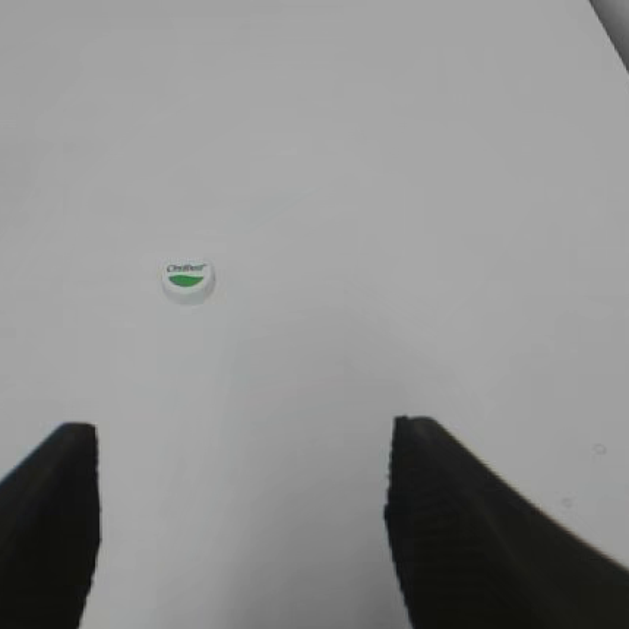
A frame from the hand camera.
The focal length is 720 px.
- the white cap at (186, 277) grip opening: 0.031 metres
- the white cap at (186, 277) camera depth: 0.441 metres
